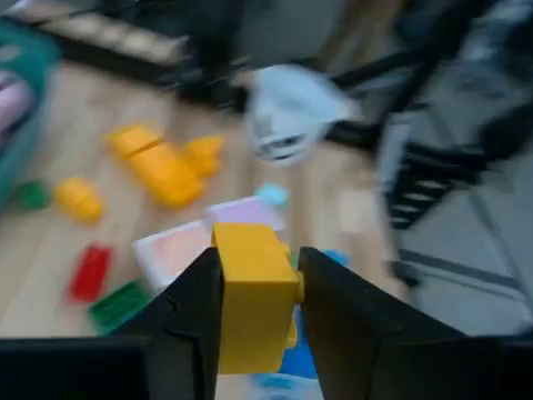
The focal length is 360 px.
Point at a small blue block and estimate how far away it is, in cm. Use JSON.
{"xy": [274, 195], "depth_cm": 55.8}
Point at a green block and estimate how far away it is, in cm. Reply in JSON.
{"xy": [121, 305], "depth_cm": 37.8}
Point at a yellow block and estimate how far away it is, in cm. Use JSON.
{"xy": [262, 285], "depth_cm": 9.1}
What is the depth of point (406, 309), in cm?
6.7
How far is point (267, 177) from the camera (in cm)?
60.3
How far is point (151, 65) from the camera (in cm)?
69.8
